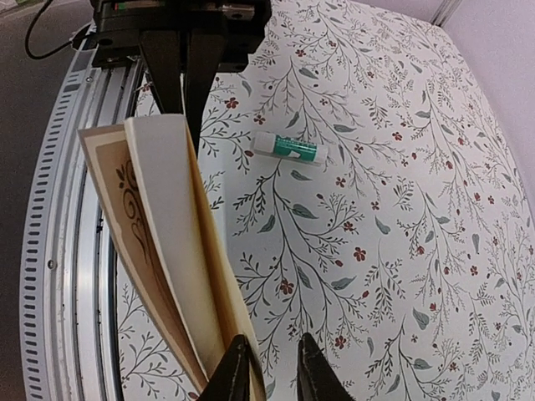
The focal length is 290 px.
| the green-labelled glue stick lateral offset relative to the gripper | 0.4 inches to the right |
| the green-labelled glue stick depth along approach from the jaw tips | 10.4 inches |
